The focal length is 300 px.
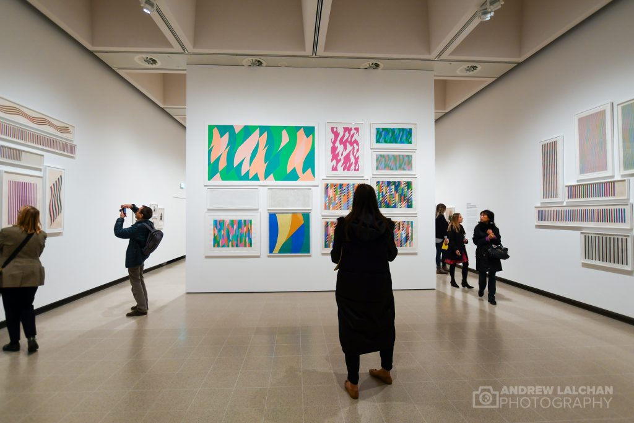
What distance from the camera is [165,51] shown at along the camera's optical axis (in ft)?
18.8

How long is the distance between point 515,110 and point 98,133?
903cm

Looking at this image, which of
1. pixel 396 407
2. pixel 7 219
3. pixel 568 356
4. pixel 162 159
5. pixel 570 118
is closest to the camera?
pixel 396 407

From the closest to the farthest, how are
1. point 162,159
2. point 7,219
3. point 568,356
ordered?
1. point 568,356
2. point 7,219
3. point 162,159

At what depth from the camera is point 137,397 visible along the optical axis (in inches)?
102

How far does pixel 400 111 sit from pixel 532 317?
4511 millimetres

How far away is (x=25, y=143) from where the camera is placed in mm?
4488

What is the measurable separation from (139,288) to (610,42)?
8355 millimetres

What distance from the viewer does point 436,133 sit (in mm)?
10227

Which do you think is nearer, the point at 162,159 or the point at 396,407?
the point at 396,407

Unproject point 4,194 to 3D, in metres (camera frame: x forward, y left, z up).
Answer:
(4.12, 4.33, 0.24)

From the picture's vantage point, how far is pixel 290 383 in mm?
2801

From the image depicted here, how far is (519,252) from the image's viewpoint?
654 centimetres

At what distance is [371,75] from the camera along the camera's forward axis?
648cm

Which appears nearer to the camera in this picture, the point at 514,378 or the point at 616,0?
the point at 514,378

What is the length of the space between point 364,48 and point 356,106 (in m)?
1.10

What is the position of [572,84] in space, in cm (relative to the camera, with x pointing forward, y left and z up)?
(530, -455, 225)

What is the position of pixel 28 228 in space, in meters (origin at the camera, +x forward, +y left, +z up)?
(3.38, 3.27, -0.19)

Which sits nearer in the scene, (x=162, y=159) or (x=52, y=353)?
(x=52, y=353)

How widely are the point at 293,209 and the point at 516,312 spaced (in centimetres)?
435

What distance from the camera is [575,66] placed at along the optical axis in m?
5.24

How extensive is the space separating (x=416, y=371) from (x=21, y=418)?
3359 mm

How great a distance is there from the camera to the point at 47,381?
284 cm
